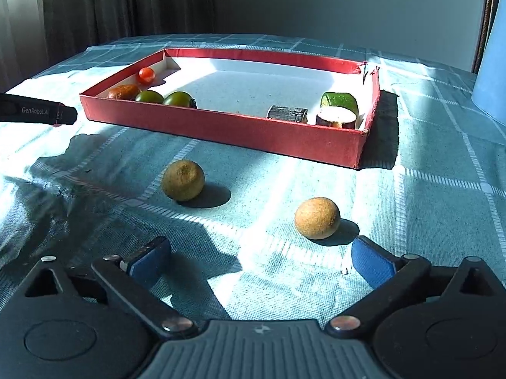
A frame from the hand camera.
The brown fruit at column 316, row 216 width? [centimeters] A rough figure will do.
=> 3 cm.
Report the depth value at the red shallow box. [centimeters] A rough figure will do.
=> 36 cm.
